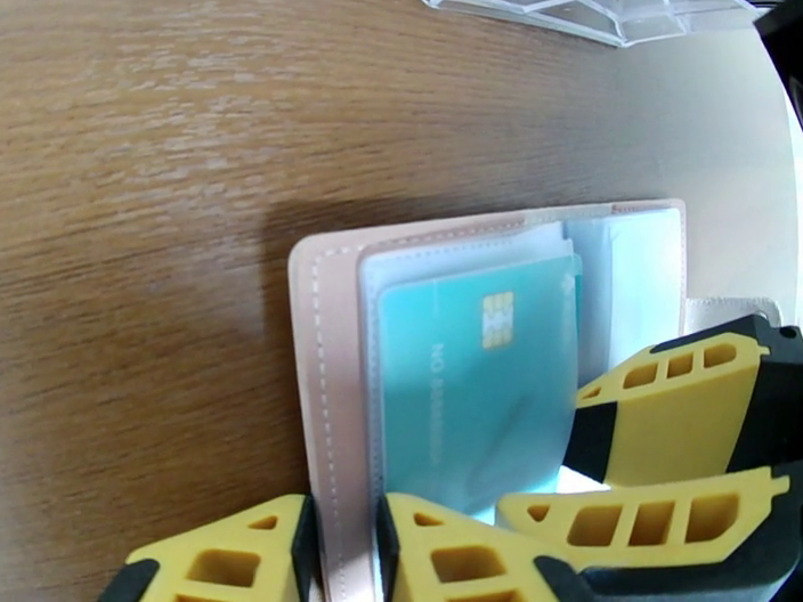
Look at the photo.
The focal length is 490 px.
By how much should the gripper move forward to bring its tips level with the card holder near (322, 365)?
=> 0.7 cm
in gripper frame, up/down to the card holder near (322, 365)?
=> Up by 3.2 cm
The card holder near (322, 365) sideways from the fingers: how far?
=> Left by 0.7 cm
